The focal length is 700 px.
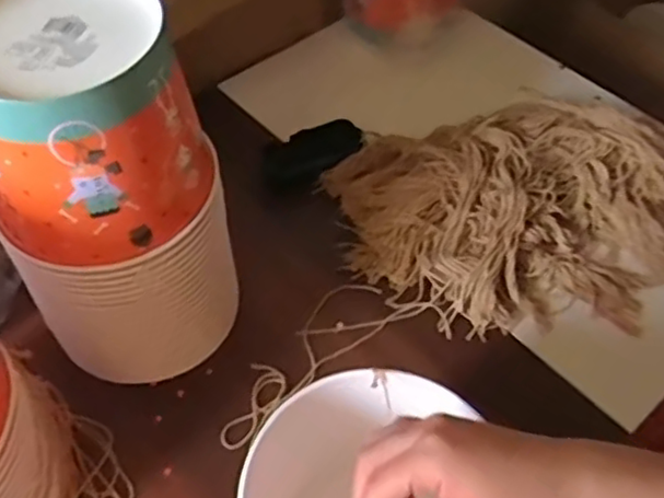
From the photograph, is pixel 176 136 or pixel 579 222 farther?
pixel 579 222

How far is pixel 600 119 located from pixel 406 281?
0.926 feet

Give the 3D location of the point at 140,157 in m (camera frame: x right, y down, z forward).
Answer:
(-0.117, -0.056, 0.427)

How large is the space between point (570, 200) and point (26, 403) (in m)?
0.539

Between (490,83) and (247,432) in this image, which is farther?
(490,83)

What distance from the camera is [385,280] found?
2.228 ft

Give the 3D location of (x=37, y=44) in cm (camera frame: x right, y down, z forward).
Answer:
(-17.7, -12.3, 41.8)

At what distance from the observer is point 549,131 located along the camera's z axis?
0.758m

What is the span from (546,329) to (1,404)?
17.94 inches

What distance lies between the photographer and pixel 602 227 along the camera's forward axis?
71.7cm

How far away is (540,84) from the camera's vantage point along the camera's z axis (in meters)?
0.875

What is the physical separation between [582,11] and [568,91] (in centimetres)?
40.9

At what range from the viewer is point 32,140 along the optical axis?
1.286 feet

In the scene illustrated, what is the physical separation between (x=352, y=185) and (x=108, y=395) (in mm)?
311

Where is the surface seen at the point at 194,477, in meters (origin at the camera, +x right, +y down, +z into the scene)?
(-0.110, 0.182, 0.560)

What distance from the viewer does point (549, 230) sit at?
0.695 meters

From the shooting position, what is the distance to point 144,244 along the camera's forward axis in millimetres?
472

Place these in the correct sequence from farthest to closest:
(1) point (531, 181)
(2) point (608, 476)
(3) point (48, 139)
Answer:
(1) point (531, 181), (3) point (48, 139), (2) point (608, 476)

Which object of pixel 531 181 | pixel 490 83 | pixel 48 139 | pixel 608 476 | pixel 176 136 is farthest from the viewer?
pixel 490 83

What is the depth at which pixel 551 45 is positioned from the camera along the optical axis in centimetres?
128.6

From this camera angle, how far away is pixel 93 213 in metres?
0.438

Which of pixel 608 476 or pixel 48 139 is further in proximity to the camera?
pixel 48 139

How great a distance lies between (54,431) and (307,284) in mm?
257
